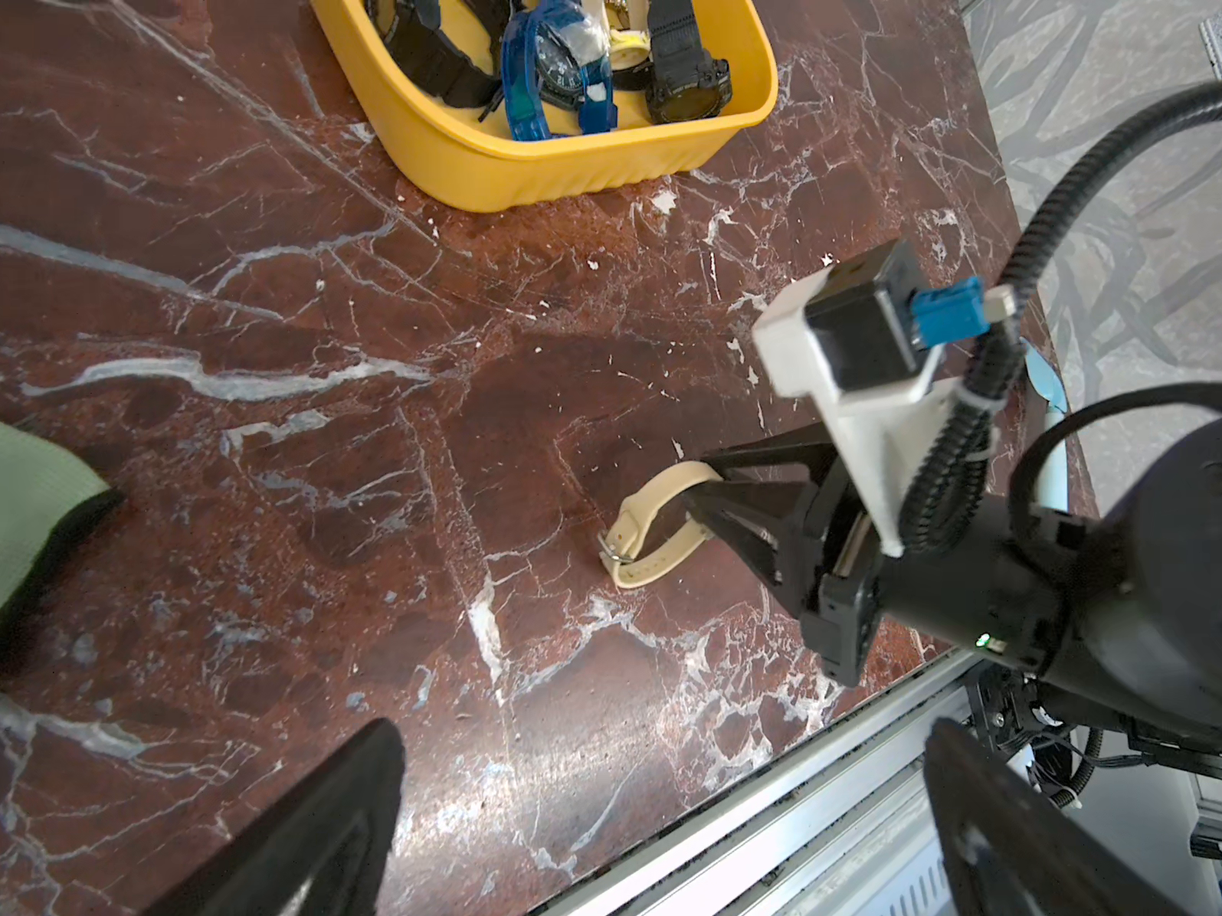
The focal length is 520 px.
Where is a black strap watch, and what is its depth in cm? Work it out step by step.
Location: (689, 93)
Opposite edges: (651, 61), (727, 61)
Apparent size = 727 − 651 = 76 px
True size ≈ 4.6 cm
Depth = focal length × true size / apparent size = 520 × 4.6 / 76 = 31.5 cm
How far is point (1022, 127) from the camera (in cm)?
69.6
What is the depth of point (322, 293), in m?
0.226
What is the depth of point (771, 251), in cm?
39.2
